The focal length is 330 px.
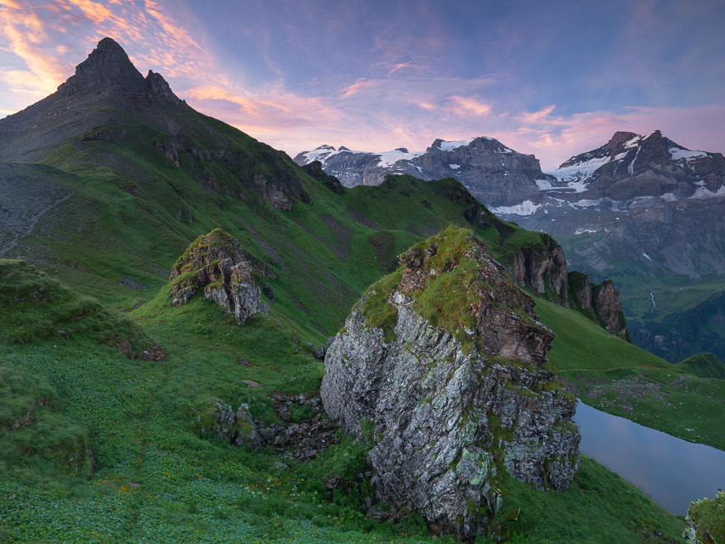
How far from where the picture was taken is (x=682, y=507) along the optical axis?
1802 inches

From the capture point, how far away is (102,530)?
1236 cm

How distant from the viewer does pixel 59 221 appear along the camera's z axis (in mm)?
72114

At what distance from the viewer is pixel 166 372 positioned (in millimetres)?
28781

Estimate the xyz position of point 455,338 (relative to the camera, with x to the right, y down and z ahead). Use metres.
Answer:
(6.15, 4.47, 21.72)

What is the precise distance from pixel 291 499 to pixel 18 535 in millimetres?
11916

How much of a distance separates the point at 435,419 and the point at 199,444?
50.2 feet

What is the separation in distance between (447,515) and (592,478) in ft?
42.2

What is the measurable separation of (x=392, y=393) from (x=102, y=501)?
666 inches

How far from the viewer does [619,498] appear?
910 inches

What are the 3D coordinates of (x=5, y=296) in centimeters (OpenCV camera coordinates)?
(-2856, 199, 2590)

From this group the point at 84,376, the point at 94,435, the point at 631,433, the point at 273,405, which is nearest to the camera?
the point at 94,435

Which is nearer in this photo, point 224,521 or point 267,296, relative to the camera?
point 224,521

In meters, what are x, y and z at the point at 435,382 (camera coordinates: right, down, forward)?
(4.82, 7.35, 21.54)

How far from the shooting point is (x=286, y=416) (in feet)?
95.4

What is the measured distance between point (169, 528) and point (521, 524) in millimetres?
16896

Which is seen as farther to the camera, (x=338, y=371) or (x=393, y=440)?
(x=338, y=371)

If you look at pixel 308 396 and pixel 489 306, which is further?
pixel 308 396

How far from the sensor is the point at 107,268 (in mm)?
64552

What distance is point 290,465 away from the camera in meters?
22.7

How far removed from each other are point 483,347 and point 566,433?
757cm

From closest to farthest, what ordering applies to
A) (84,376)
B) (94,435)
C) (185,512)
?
1. (185,512)
2. (94,435)
3. (84,376)

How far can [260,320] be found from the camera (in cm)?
4399
